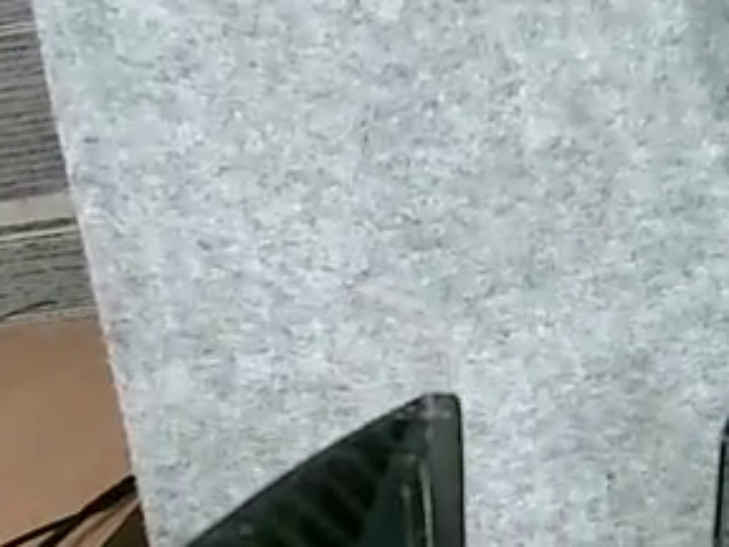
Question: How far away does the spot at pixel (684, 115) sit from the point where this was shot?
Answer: 20.3 cm

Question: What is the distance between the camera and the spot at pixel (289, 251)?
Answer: 22.0 cm

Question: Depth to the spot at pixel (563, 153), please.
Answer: 20.8 cm

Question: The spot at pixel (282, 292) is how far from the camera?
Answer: 22.2 cm

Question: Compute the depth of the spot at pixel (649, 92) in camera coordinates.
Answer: 20.3 cm

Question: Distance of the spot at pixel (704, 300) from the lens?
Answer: 21.0 cm

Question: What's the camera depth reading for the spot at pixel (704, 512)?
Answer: 22.0 cm

